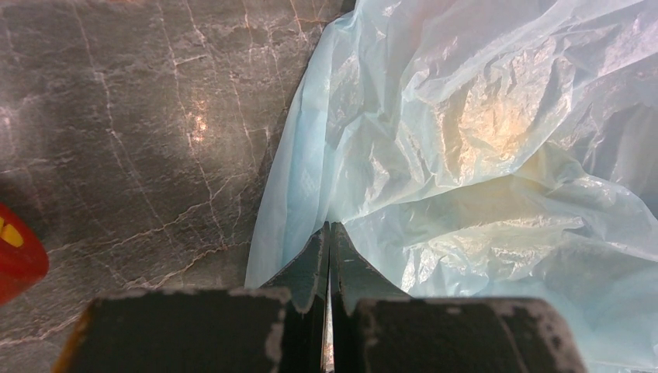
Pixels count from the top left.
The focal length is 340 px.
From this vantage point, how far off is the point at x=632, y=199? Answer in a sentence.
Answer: The point at x=632, y=199 appears at a camera distance of 21.2cm.
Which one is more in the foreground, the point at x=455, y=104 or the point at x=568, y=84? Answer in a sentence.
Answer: In this photo, of the point at x=455, y=104 and the point at x=568, y=84, the one closer to the camera is the point at x=455, y=104.
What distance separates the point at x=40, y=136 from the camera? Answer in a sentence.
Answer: The point at x=40, y=136 appears at a camera distance of 8.1cm.
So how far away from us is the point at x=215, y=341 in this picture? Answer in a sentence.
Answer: The camera sees the point at x=215, y=341 at a depth of 3.0cm.
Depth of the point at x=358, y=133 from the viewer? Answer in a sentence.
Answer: Measured from the camera, the point at x=358, y=133 is 14.0cm away.
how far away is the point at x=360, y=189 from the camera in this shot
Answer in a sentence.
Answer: The range from the camera to the point at x=360, y=189 is 14.5cm.
